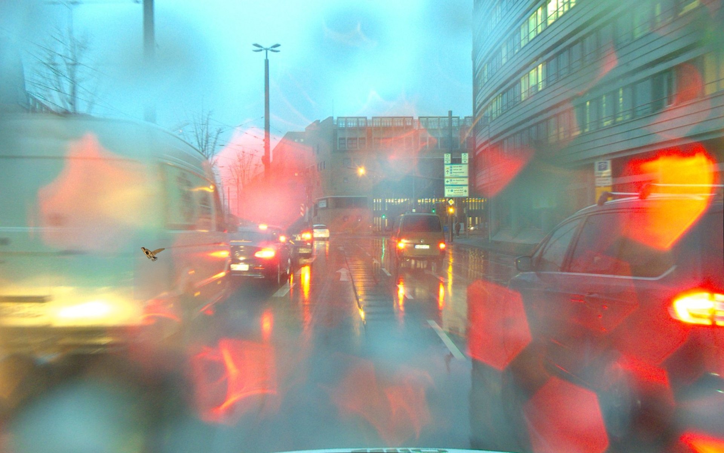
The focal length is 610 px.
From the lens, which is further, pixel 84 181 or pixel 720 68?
pixel 720 68

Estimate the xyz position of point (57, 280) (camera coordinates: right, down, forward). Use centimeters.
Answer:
(-297, 52, 581)

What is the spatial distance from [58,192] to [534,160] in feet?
92.8

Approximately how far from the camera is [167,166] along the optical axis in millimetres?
6438

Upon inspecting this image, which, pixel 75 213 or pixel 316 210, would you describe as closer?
pixel 75 213

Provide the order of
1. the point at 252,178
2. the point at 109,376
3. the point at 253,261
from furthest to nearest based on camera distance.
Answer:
the point at 252,178 → the point at 253,261 → the point at 109,376

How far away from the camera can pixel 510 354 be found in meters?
31.3

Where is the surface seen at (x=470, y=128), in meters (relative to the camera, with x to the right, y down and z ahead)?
(9.37, -8.21, 55.53)

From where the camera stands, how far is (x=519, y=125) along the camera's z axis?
103ft

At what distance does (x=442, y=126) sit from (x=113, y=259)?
51574mm

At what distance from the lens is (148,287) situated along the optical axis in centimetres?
593

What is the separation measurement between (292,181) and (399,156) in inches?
1107

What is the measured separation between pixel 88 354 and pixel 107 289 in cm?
59

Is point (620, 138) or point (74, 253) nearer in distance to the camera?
point (74, 253)

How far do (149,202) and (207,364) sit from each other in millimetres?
1616

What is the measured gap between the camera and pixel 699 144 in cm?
1497

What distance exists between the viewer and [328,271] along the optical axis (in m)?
29.5

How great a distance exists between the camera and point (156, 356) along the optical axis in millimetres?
5829

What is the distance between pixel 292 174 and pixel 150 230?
23575 mm

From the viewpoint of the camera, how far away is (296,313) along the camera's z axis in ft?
96.0

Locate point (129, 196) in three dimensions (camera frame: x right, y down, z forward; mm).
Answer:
(-2325, -242, 5942)

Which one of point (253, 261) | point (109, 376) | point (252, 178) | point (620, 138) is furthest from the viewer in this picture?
point (252, 178)

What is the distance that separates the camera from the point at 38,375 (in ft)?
18.9
